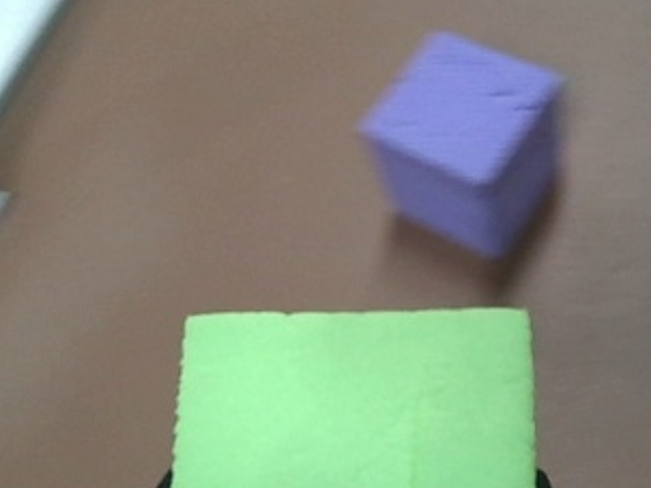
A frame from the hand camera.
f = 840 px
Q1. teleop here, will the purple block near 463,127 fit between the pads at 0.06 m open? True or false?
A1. false

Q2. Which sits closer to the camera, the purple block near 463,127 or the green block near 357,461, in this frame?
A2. the green block

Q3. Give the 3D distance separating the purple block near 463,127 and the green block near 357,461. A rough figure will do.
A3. 0.22 m

